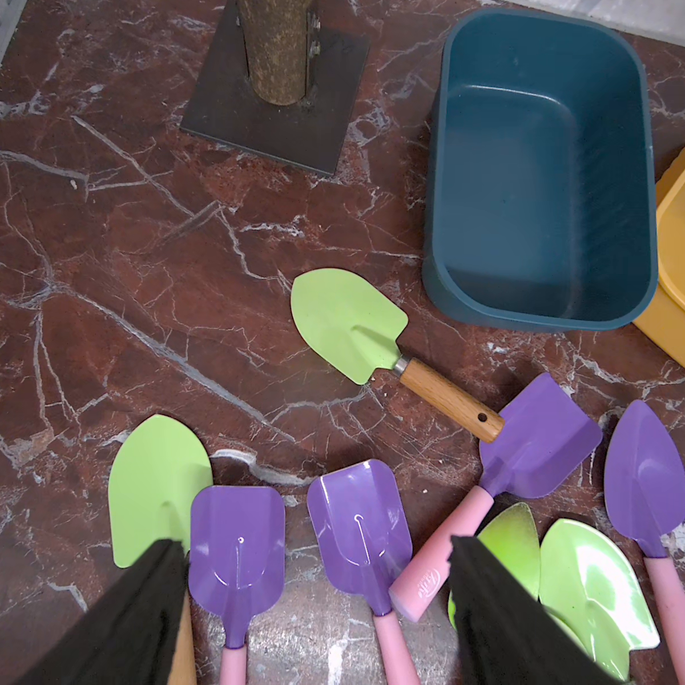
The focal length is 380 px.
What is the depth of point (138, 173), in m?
0.337
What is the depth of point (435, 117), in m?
0.312
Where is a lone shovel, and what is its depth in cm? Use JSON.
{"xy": [346, 323], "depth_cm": 32.2}
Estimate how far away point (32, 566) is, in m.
0.278
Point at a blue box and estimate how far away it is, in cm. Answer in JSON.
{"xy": [535, 178], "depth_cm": 35.8}
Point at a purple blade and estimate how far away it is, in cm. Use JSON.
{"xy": [540, 438], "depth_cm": 30.9}
